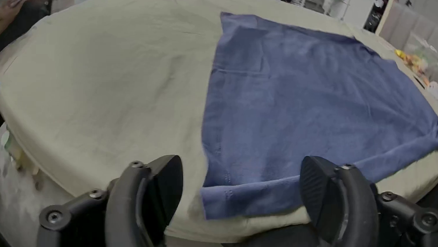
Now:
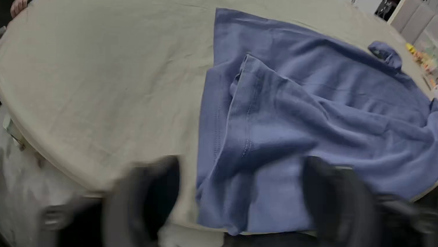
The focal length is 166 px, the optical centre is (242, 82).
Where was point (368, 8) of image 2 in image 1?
[356, 24]
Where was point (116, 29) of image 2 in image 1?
[120, 52]
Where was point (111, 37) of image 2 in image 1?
[116, 58]
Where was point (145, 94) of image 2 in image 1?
[149, 104]
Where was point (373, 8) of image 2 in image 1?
[361, 23]
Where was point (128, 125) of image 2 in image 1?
[133, 130]
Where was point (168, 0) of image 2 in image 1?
[166, 27]
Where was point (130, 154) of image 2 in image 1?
[134, 155]
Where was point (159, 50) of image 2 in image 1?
[161, 69]
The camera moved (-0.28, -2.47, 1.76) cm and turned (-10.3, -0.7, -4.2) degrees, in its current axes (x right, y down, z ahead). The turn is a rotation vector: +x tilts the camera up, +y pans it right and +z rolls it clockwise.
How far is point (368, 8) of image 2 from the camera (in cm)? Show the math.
In image 1: (356, 24)
Lens distortion: too large to triangulate
Estimated depth: about 222.5 cm
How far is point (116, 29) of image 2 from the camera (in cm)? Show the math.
In image 1: (120, 52)
Lens distortion: too large to triangulate
Estimated depth: about 20.3 cm
